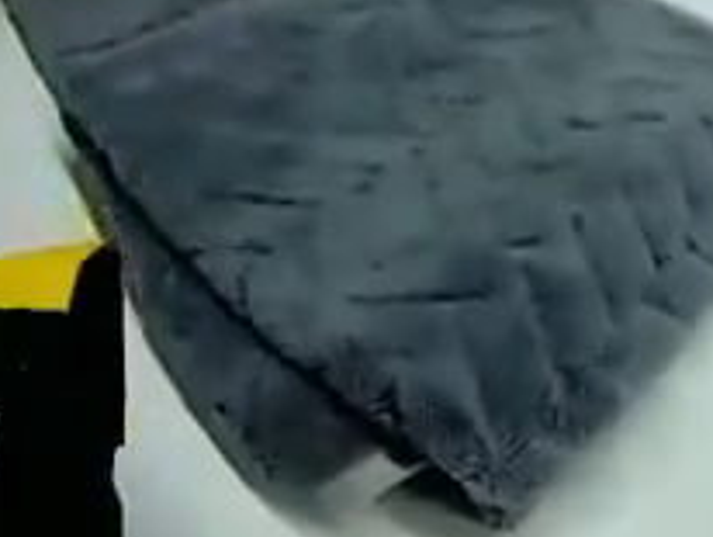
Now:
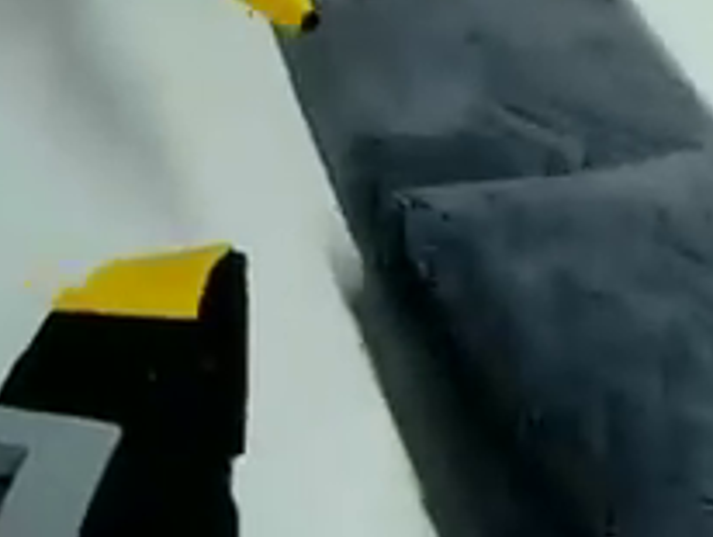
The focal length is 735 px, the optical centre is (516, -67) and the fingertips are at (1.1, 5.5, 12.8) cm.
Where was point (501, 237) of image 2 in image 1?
[123, 70]
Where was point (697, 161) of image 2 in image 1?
out of view
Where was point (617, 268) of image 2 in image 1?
[215, 59]
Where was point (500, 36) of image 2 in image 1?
out of view
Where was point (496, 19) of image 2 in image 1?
out of view
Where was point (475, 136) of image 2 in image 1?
[155, 28]
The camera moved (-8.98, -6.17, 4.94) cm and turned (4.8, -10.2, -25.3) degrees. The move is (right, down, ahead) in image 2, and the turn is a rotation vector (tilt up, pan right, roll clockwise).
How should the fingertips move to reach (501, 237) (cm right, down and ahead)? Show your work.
In image 1: (123, 70)
Lens distortion: too large to triangulate
Depth ≈ 16.3 cm
Right of the camera ≈ -0.3 cm
Down from the camera ≈ 7.2 cm
Offset = (right, down, depth) - fingertips = (-0.3, 7.2, 16.3) - (1.1, 5.5, 12.8) = (-1.4, 1.7, 3.5) cm
Between the fingers? no
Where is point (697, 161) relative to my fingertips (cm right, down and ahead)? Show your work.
In image 1: out of view, so can't triangulate
Depth ≈ 22.5 cm
Right of the camera ≈ 5.9 cm
Down from the camera ≈ 7.4 cm
Offset = (right, down, depth) - fingertips = (5.9, 7.4, 22.5) - (1.1, 5.5, 12.8) = (4.8, 1.9, 9.7) cm
Between the fingers? no
